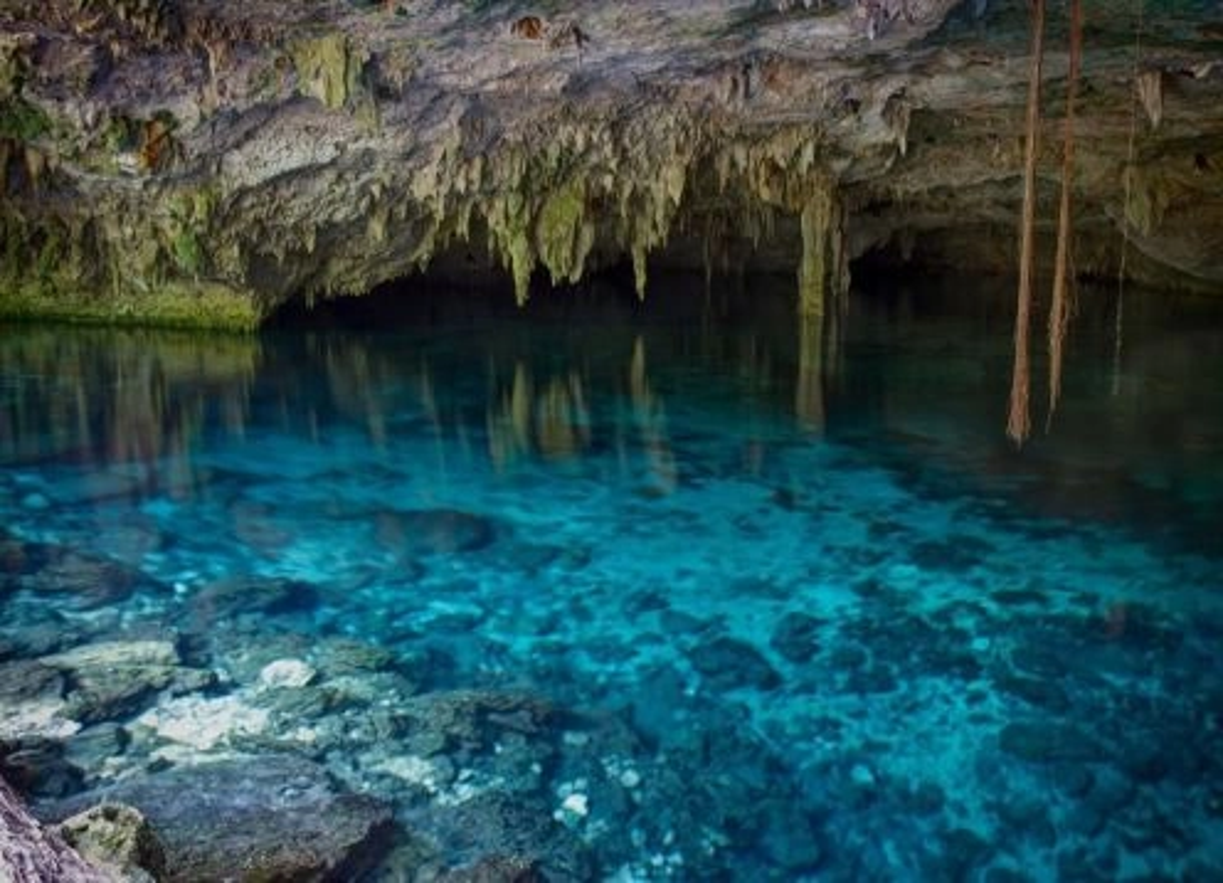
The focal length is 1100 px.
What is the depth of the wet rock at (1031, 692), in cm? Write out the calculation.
Edges: (995, 678), (1068, 702)
Physical span ≈ 38.0 cm
Span in pixels = √((1068 - 995)² + (702 - 678)²) = 77 px
Depth = focal length × physical span / span in pixels = 1100 × 38.0 / 77 = 542.9 cm
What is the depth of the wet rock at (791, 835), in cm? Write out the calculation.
Edges: (790, 801), (790, 870)
Physical span ≈ 26.8 cm
Span in pixels = 870 - 801 = 69 px
Depth = focal length × physical span / span in pixels = 1100 × 26.8 / 69 = 427.2 cm
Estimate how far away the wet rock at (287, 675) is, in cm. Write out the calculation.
Edges: (258, 674), (317, 673)
Physical span ≈ 29.3 cm
Span in pixels = √((317 - 258)² + (674 - 673)²) = 59 px
Depth = focal length × physical span / span in pixels = 1100 × 29.3 / 59 = 546.3 cm
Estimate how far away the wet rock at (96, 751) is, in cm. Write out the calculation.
Edges: (71, 763), (122, 725)
Physical span ≈ 27.2 cm
Span in pixels = √((122 - 71)² + (763 - 725)²) = 64 px
Depth = focal length × physical span / span in pixels = 1100 × 27.2 / 64 = 467.5 cm
